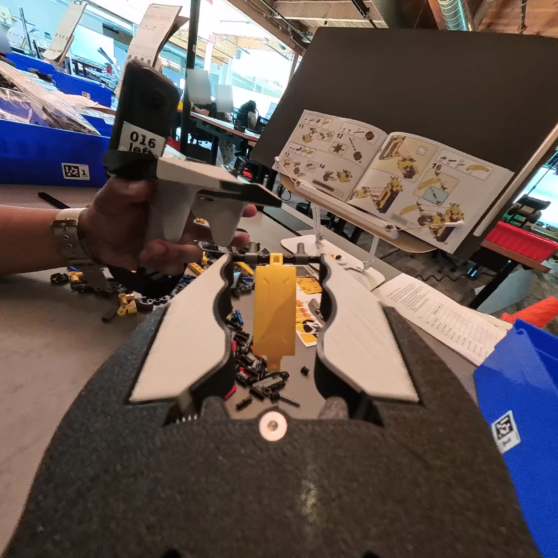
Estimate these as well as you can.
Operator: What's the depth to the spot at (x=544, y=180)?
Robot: The camera is 4739 millimetres from the spot at (x=544, y=180).
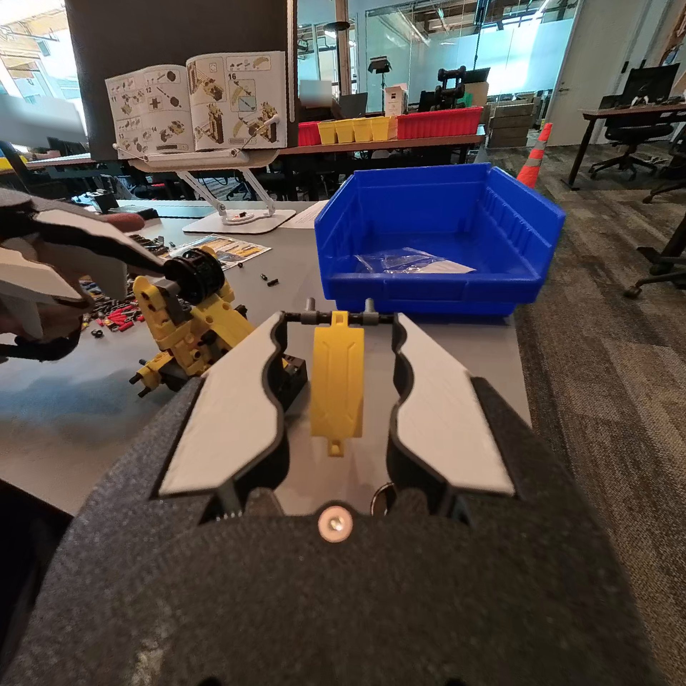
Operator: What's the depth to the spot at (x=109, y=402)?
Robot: The camera is 250 millimetres from the spot at (x=109, y=402).
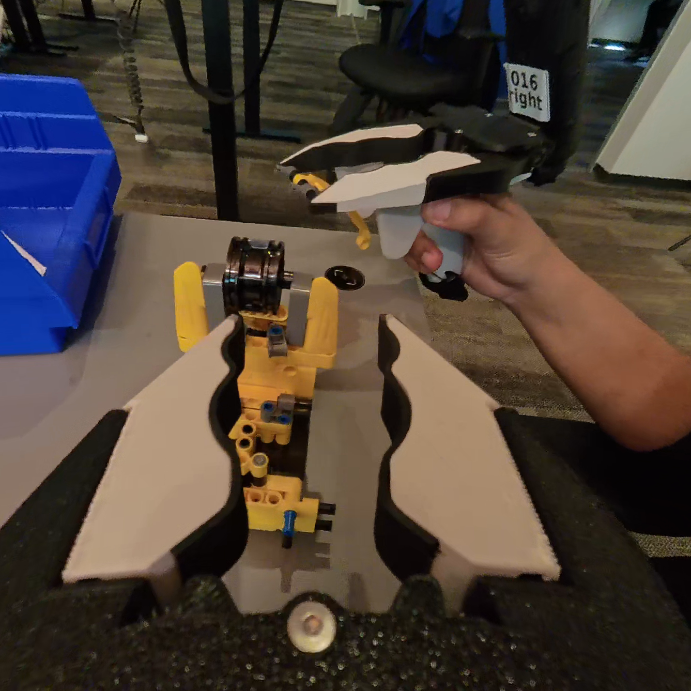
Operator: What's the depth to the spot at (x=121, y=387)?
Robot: The camera is 245 millimetres from the spot at (x=121, y=387).
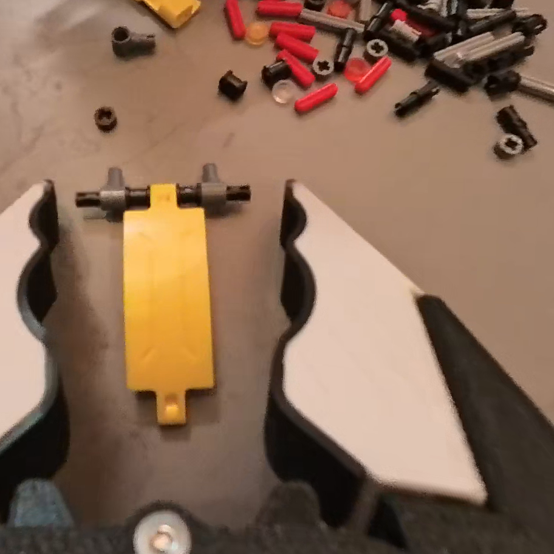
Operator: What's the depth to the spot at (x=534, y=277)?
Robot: The camera is 176 millimetres from the spot at (x=534, y=277).
